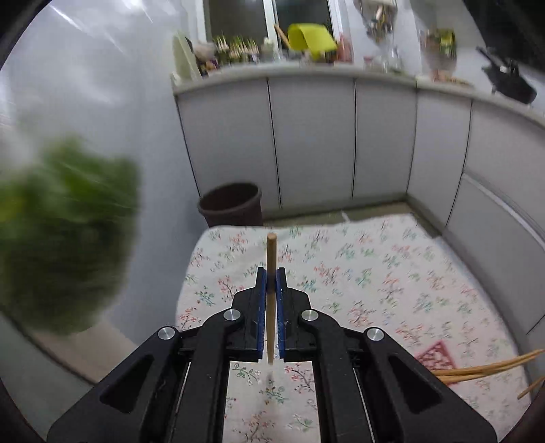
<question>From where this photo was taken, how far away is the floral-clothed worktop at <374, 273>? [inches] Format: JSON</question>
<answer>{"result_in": 15.9}</answer>
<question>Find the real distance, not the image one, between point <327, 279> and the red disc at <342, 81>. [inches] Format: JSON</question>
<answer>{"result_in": null}</answer>
